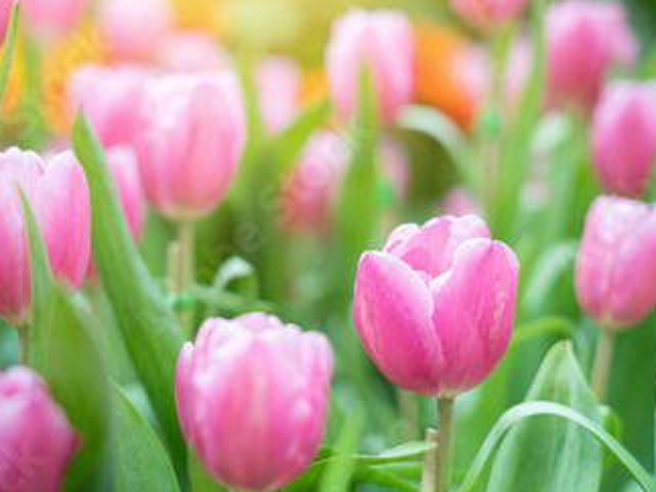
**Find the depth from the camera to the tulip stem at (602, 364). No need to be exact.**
64 centimeters.

